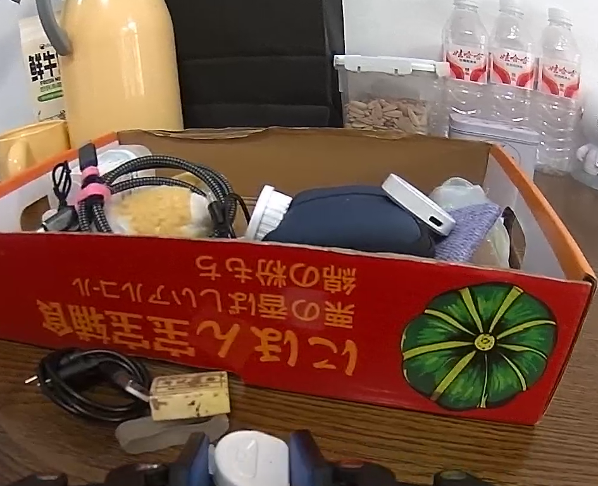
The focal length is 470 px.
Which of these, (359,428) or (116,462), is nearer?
(116,462)

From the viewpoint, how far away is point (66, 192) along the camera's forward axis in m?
0.263

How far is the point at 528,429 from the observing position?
173 millimetres

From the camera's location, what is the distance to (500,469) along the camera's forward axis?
0.155m

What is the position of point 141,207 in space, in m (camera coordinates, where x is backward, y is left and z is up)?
(-0.252, 0.087, 0.021)

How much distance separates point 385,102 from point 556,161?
0.254 metres

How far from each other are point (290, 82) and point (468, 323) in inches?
18.25

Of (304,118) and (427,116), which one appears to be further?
(304,118)

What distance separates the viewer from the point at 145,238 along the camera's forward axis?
0.173 m

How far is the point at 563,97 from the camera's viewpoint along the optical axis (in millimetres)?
518

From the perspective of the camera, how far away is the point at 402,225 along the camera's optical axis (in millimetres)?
197

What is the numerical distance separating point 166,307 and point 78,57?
1.315ft

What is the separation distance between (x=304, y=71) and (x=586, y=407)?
476mm

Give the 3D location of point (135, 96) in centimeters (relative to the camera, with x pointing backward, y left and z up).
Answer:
(-48.4, 17.4, 16.9)

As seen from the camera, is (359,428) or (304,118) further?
(304,118)

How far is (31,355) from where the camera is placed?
0.709ft

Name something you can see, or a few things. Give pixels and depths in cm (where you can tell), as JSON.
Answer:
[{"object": "navy pouch", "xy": [345, 221], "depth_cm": 20.7}, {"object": "translucent strip", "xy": [155, 436], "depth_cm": 16.4}, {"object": "small tan block", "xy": [190, 397], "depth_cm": 17.2}, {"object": "coiled black cable", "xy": [88, 386]}, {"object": "small white cap", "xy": [250, 465], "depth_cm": 11.9}, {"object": "red cardboard box", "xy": [250, 313], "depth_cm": 17.9}]

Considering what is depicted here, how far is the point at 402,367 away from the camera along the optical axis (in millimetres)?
175
